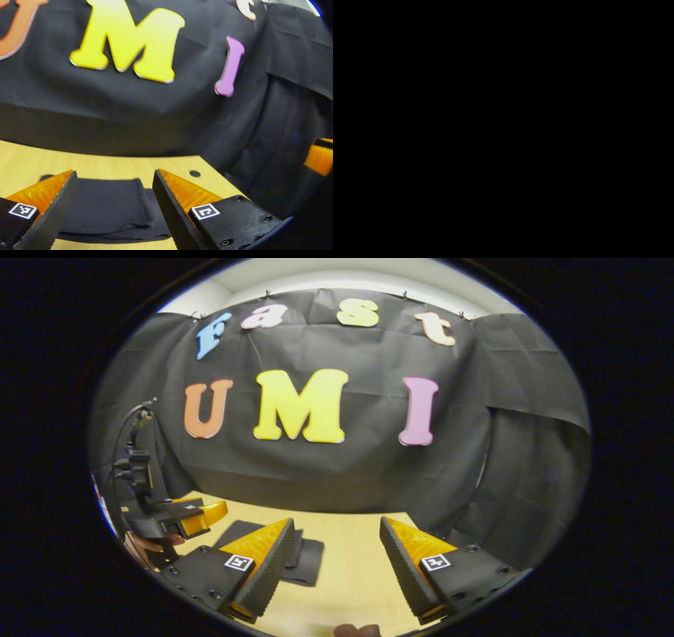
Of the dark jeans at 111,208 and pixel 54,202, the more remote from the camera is the dark jeans at 111,208.
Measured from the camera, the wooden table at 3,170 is 241 mm away.
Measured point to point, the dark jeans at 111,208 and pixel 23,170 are 286 mm apart.
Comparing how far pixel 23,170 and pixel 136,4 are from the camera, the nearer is pixel 23,170.
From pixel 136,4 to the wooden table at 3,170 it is 735 mm.
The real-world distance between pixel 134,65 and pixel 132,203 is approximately 449 mm.
